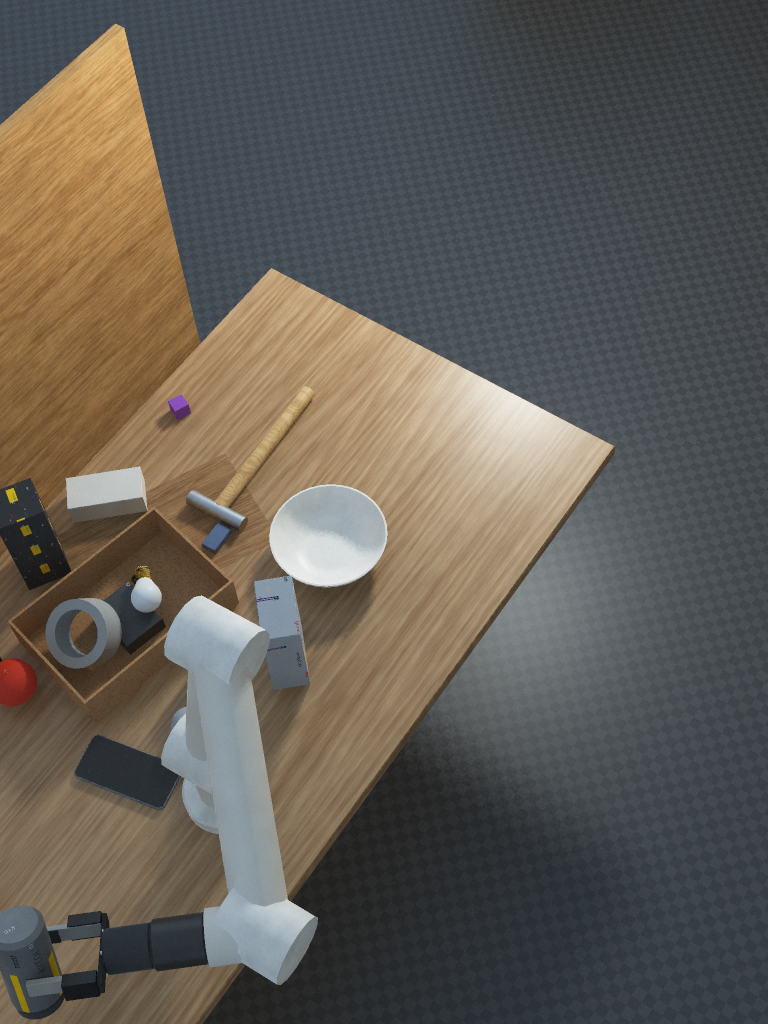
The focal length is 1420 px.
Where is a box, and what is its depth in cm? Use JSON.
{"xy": [106, 494], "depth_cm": 239.7}
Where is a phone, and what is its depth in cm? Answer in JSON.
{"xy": [127, 772], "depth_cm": 217.4}
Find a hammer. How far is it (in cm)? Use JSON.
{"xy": [249, 468], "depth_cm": 243.8}
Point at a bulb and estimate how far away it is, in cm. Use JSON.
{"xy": [145, 591], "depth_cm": 225.3}
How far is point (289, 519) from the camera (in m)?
2.375
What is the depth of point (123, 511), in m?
2.418
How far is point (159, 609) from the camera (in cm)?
232.6
